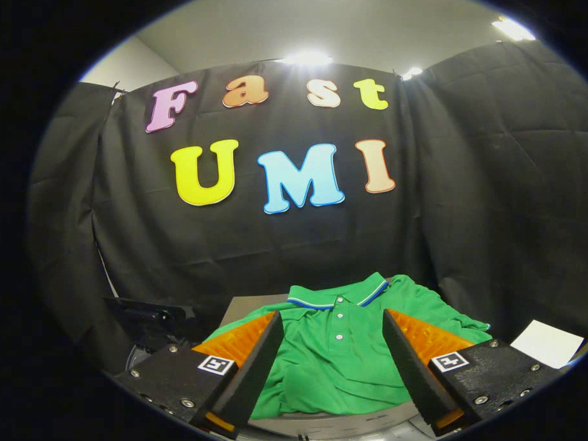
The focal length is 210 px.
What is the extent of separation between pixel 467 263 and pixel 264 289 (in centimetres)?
91.0

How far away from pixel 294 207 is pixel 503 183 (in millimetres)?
895

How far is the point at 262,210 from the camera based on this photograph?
898 millimetres

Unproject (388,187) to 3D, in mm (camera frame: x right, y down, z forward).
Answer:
(429, -181, 887)

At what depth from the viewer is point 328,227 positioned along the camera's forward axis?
897 millimetres

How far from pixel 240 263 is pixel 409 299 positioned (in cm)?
74.0

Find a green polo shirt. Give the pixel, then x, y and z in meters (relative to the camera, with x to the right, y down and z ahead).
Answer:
(336, 359), at (0.041, 0.192, 0.197)

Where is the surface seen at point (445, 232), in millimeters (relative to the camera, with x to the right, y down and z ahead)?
(662, 59, 751)

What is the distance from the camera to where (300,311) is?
0.315m

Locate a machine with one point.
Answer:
(147, 320)

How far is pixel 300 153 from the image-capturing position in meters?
0.884

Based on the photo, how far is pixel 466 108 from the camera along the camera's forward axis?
1.906 ft

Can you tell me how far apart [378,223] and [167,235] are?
96.1 cm

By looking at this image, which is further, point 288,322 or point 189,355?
point 288,322

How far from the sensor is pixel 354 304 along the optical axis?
0.318 m

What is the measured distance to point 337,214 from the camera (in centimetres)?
89.3

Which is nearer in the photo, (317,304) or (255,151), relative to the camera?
(317,304)

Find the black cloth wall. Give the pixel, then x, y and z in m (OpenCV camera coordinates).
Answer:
[497, 211], at (0.777, -0.050, 0.532)

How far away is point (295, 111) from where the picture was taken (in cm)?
87.7

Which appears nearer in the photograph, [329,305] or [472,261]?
[329,305]
